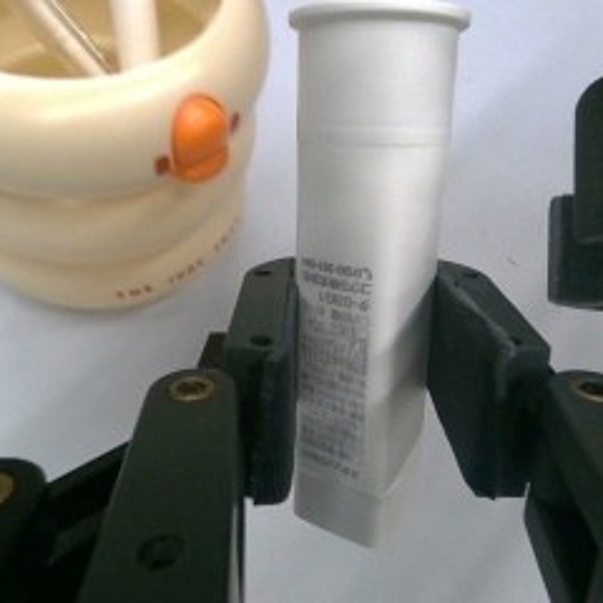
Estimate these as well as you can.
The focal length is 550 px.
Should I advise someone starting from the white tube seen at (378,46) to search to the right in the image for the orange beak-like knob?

no

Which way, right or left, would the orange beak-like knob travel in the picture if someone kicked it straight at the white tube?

right

